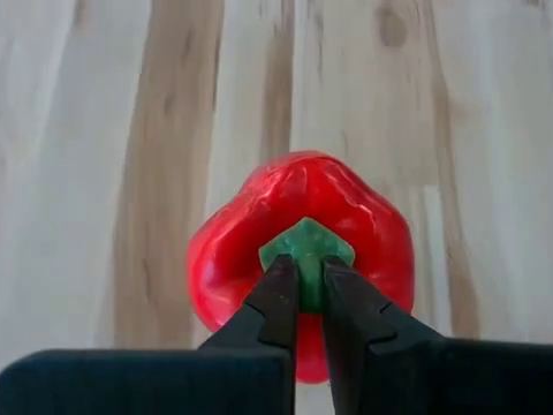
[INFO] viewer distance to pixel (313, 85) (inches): 8.8
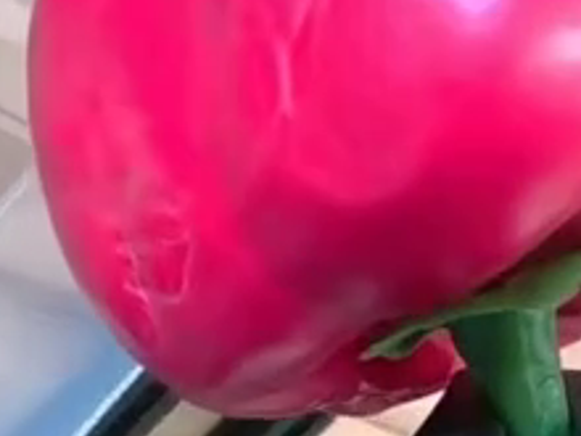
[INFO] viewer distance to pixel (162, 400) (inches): 11.0
